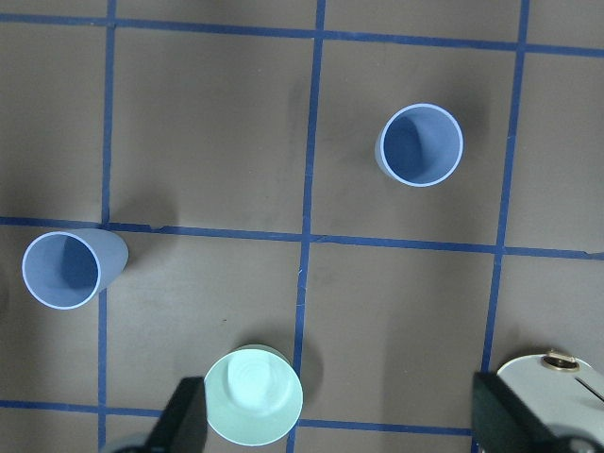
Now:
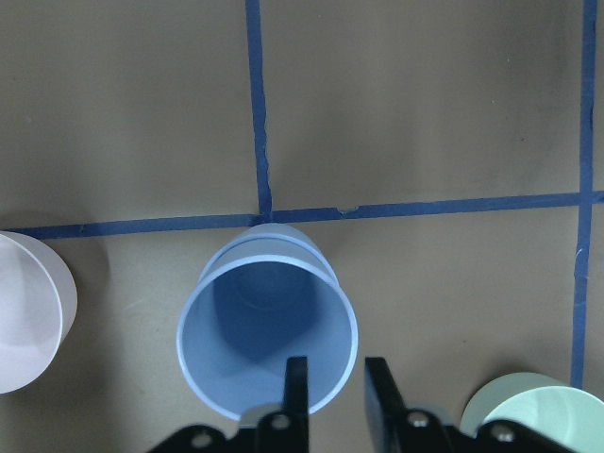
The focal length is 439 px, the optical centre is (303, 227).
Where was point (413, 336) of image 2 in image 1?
[192, 312]
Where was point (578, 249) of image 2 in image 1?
[300, 269]
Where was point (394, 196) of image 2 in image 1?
[185, 222]
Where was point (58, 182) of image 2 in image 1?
out of view
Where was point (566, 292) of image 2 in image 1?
[292, 296]
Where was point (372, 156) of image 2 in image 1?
[173, 195]
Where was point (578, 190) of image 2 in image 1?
[301, 232]
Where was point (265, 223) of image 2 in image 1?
[104, 228]
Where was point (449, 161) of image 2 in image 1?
[220, 205]
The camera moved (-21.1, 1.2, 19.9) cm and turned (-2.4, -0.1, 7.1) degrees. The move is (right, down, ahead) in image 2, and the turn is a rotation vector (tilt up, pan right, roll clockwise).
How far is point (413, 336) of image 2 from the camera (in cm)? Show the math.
Match in image 1: (192, 312)
Lens distortion: small
Corrected for the turn = (192, 312) rotated by (2.4, 0.1, -7.1) degrees = (204, 306)
Shift in x = 204 − 413 = -209 px
Pixels from centre = 204 − 303 = -99 px
Depth = (focal length × move right − pixels from centre × move ahead) / shift = (439 × (-21.1) − (-99) × 19.9) / (-209) = (-9262.9 − (-1970.1)) / (-209) = -7292.8 / (-209) = 34.9 cm
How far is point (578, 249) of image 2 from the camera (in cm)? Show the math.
Match in image 1: (300, 269)
Lens distortion: small
Corrected for the turn = (300, 269) rotated by (2.4, 0.1, -7.1) degrees = (305, 251)
Shift in x = 305 − 578 = -273 px
Pixels from centre = 305 − 303 = 2 px
Depth = (focal length × move right − pixels from centre × move ahead) / shift = (439 × (-21.1) − 2 × 19.9) / (-273) = (-9262.9 − 39.8) / (-273) = -9302.7 / (-273) = 34.1 cm
